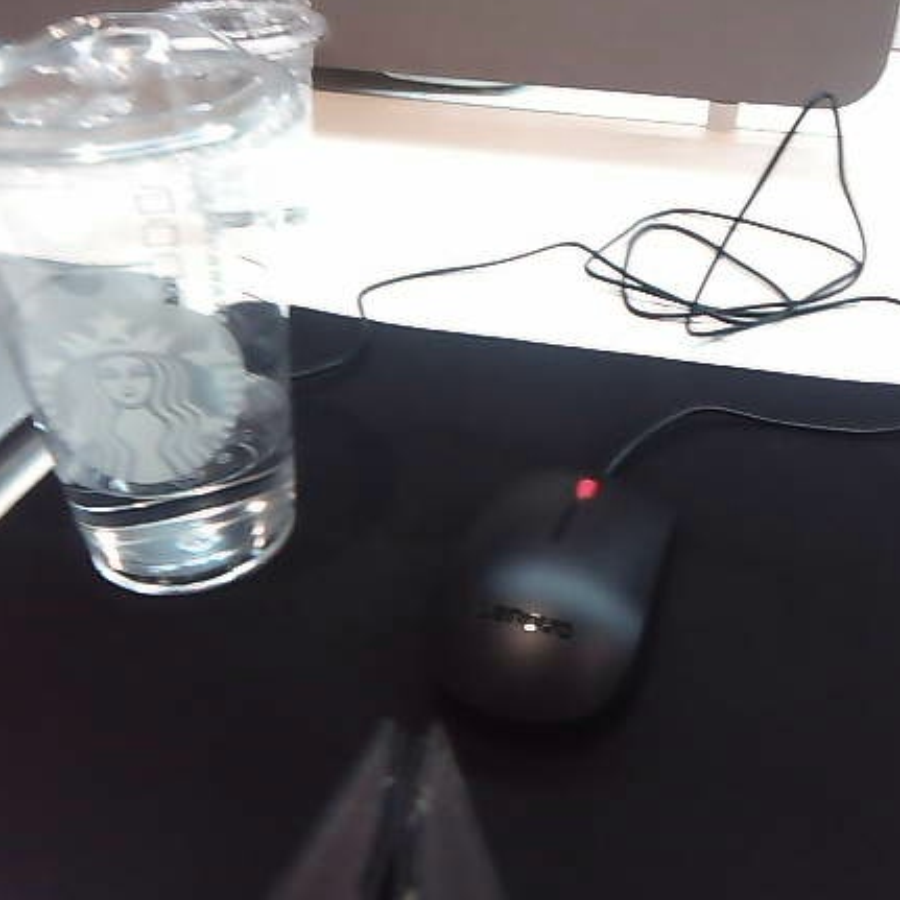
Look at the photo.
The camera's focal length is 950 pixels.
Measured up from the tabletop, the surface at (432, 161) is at 0mm.
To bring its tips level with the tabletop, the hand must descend 135mm.
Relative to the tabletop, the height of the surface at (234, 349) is 87mm.
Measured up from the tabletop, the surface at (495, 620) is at 31mm.
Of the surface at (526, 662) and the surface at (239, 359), the surface at (239, 359) is higher.
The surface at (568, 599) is 34mm above the tabletop.
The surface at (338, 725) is 0mm above the tabletop.
